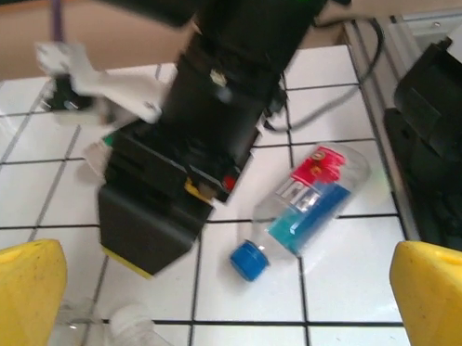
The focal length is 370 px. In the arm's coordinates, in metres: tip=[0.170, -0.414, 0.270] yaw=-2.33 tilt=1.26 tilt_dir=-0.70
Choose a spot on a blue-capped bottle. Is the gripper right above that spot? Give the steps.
Blue-capped bottle: at (303, 207)
Going straight down, the gripper lands: below the picture
Error right in the picture ≈ 0.036 m
Error up in the picture ≈ 0.143 m
Picture right, in the arm's axes = (cos(yaw), sin(yaw)) = (cos(-2.33), sin(-2.33)) = (-0.688, -0.725)
Picture up, in the arm's axes = (-sin(yaw), cos(yaw)) = (0.725, -0.688)
Move = error right × picture right + error up × picture up = 0.036 × (-0.688, -0.725) + 0.143 × (0.725, -0.688) = (0.079, -0.124) m
New position = tip + move = (0.170, -0.414) + (0.079, -0.124) = (0.249, -0.538) m
Distance to move = √(0.079² + (-0.124)²) = 0.147 m
Lined up (within 0.02 m)? 0.147 ≥ 0.02, so no
